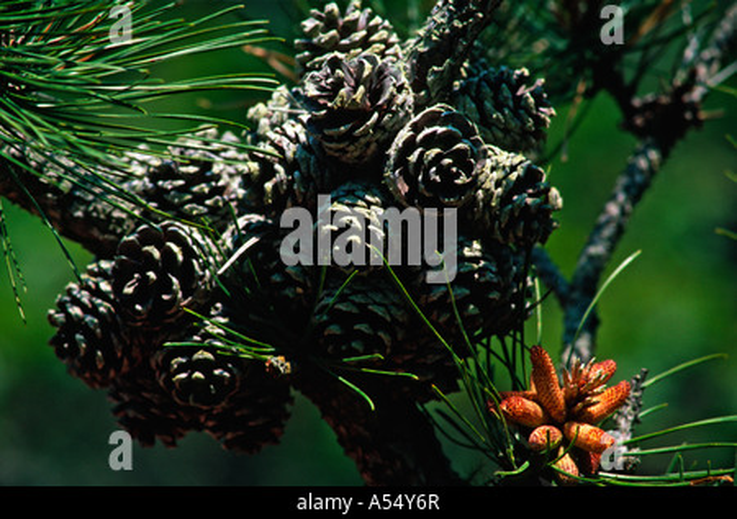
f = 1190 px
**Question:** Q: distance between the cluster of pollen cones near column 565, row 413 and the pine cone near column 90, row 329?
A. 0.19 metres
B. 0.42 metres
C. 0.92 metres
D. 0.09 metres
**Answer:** A

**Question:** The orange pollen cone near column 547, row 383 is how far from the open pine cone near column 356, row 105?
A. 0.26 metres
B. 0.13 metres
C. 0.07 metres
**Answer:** B

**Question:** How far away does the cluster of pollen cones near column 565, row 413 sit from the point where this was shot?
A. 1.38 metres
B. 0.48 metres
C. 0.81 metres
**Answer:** B

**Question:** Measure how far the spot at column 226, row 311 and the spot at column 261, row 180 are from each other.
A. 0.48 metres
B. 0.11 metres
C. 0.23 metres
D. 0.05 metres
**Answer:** D

